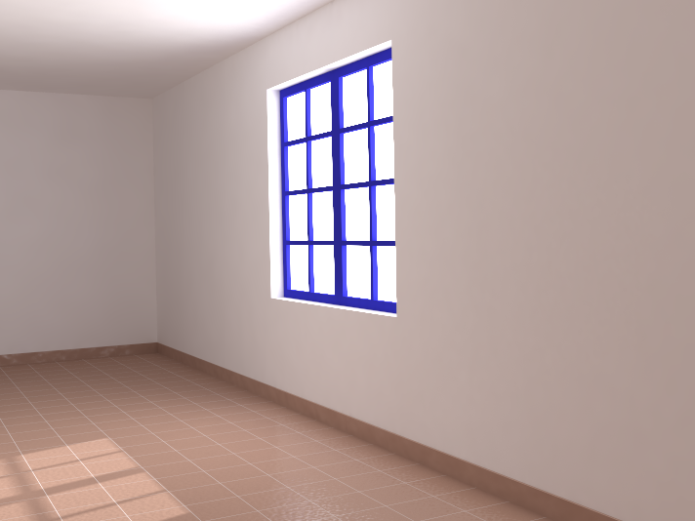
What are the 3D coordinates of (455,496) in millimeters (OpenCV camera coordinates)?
(469, 1022, 3757)

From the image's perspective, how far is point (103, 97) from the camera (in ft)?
27.6

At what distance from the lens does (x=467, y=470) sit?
12.9 ft

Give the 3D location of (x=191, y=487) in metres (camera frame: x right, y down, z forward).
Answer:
(-0.71, 1.04, 4.03)

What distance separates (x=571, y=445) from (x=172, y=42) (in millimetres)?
4129

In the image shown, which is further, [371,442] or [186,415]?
[186,415]

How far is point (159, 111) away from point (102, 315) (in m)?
2.03

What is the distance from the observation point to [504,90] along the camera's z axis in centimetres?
360

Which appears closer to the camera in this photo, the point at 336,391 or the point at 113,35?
the point at 336,391

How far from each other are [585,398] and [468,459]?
34.6 inches

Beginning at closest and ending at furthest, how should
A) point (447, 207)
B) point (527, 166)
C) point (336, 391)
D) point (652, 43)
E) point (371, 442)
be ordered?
point (652, 43) → point (527, 166) → point (447, 207) → point (371, 442) → point (336, 391)

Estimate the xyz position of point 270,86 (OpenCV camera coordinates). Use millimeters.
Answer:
(-517, -1182, 5887)

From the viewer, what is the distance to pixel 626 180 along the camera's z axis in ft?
9.84

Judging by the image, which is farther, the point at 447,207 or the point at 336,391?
the point at 336,391

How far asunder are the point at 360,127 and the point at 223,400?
89.5 inches

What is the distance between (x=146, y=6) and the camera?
5.12 metres

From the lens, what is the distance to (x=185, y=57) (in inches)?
259

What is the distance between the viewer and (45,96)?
8.17 meters

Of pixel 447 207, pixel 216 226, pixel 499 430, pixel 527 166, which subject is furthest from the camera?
pixel 216 226

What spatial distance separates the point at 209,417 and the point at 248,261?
128 cm

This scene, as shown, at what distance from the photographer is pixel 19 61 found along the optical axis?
22.1ft

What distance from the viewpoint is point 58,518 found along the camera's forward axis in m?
3.66

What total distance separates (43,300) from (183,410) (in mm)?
3027
